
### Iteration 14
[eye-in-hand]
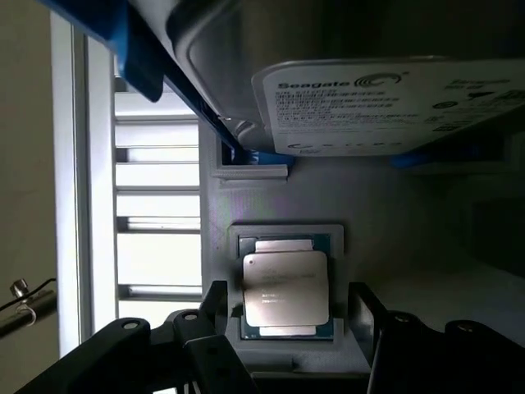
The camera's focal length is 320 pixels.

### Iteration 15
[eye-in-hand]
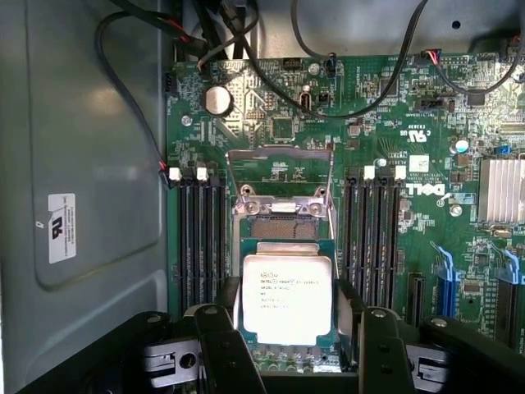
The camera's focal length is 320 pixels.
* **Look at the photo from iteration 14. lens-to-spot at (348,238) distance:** 0.171 m.
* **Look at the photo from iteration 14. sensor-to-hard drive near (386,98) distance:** 0.068 m.
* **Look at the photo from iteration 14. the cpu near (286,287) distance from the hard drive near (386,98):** 0.113 m.
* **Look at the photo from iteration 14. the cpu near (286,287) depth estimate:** 0.159 m.
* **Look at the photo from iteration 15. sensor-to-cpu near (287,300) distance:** 0.140 m.
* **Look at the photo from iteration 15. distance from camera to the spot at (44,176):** 0.134 m.
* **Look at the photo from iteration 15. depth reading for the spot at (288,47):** 0.246 m.
